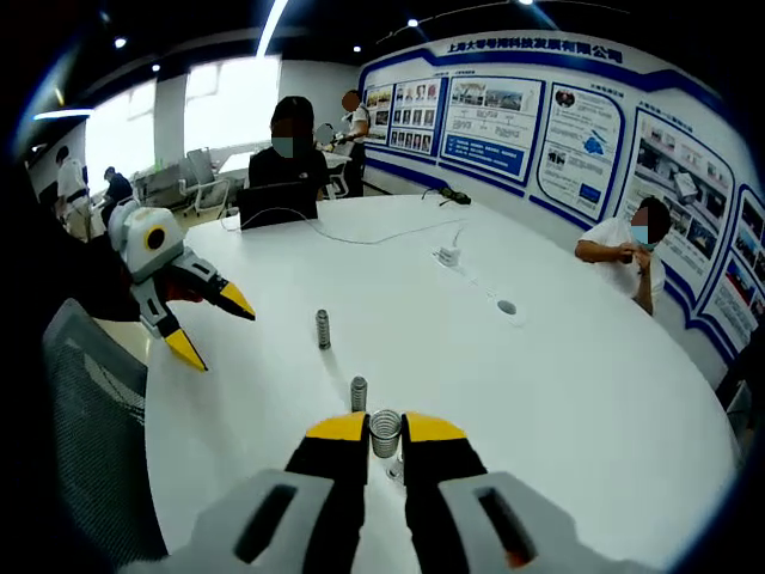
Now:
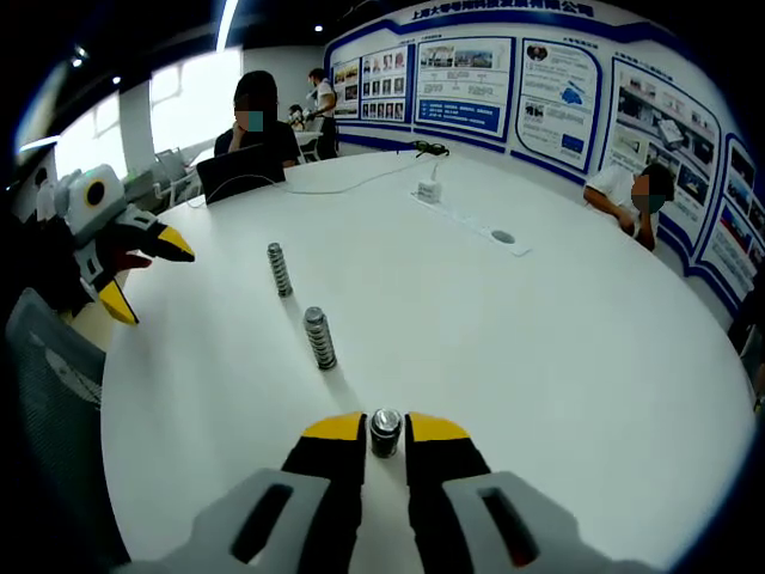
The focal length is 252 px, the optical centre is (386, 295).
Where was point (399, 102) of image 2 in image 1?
[428, 134]
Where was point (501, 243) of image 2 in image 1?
[504, 313]
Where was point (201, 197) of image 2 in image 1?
[236, 220]
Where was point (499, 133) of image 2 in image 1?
[520, 177]
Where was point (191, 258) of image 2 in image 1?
[252, 318]
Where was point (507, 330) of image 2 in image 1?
[495, 395]
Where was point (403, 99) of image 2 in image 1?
[431, 132]
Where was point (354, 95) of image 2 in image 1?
[384, 121]
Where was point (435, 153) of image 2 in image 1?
[458, 202]
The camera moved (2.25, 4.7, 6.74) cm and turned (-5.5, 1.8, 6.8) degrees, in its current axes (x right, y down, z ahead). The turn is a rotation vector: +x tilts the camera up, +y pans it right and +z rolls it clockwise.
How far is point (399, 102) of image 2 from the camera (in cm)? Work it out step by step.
Match in image 1: (428, 134)
Lens distortion: too large to triangulate
Estimated depth ~ 232.3 cm
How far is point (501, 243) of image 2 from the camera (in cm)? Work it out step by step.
Match in image 1: (504, 313)
Lens distortion: too large to triangulate
Estimated depth ~ 34.9 cm
